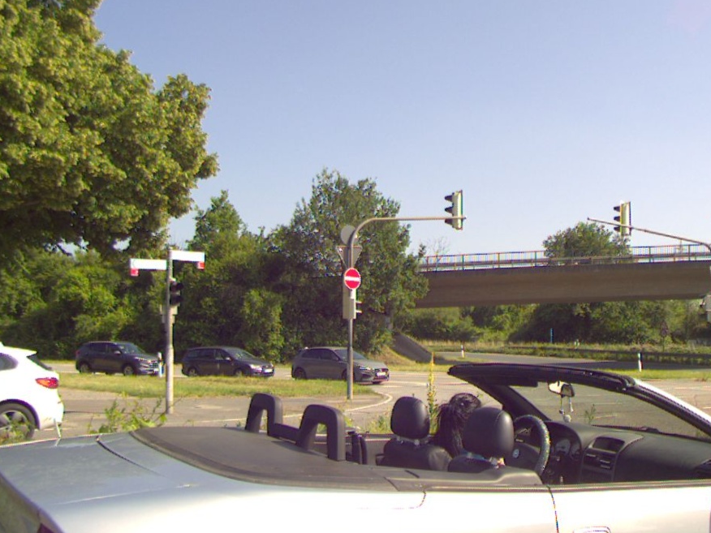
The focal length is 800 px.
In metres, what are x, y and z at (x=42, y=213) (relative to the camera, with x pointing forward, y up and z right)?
(20.88, 1.29, -8.08)

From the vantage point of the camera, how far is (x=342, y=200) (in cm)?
5066

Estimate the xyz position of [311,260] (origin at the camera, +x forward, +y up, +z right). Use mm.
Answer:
(48114, 324, -2671)

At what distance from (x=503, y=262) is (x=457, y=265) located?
3127mm

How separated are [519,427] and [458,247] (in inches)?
2033

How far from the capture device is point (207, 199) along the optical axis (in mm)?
56434

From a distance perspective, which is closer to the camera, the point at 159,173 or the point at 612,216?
the point at 159,173

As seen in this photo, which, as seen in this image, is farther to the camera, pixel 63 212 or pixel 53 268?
pixel 53 268

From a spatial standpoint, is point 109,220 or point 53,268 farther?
point 53,268

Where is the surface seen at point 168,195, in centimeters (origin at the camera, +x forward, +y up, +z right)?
(2168, 181, -503)

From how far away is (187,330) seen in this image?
5005 cm

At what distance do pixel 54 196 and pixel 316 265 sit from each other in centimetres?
3279

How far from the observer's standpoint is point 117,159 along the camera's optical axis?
2034 cm

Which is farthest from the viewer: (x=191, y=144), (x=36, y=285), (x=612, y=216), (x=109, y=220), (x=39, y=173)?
(x=36, y=285)

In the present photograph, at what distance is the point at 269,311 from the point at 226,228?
702 cm

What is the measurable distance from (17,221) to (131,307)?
31113mm

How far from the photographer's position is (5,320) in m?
57.9

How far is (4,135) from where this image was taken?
18.4m

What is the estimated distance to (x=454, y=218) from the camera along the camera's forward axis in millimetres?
25994

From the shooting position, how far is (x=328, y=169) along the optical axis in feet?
164

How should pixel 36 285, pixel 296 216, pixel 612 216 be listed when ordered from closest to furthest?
pixel 612 216, pixel 296 216, pixel 36 285

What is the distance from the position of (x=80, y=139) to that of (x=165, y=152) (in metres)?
2.79

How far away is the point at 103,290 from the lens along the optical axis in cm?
5433
